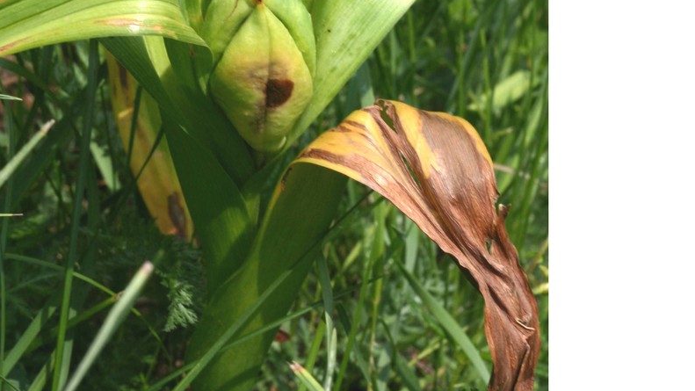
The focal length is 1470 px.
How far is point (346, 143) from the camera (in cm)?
35.1
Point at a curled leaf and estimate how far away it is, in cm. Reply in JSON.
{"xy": [148, 152], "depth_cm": 42.7}
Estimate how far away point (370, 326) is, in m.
0.438
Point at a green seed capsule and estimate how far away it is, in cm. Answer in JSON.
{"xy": [261, 60], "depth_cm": 34.1}
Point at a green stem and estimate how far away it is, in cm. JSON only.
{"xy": [256, 336], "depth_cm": 37.2}
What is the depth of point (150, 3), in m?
0.326
